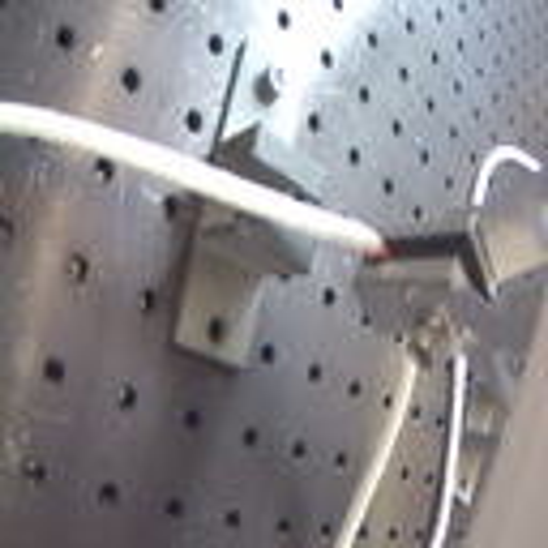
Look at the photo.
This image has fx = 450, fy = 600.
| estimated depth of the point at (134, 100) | 135mm |
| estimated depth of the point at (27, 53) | 114mm |
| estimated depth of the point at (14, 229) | 114mm |
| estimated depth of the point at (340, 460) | 195mm |
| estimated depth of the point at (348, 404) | 191mm |
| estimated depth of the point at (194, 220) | 149mm |
